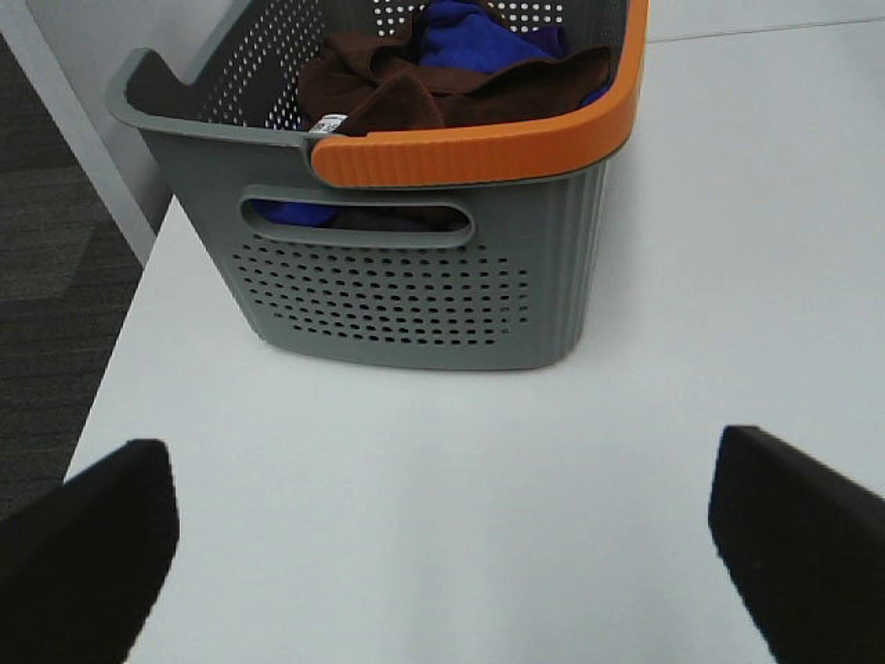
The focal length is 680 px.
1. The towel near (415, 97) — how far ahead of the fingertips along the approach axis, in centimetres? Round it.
39 cm.
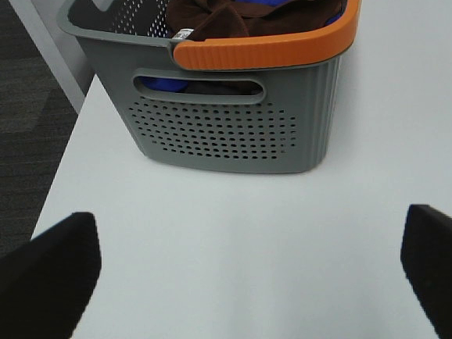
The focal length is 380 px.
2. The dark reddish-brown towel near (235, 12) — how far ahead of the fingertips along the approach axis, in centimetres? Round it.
39 cm.
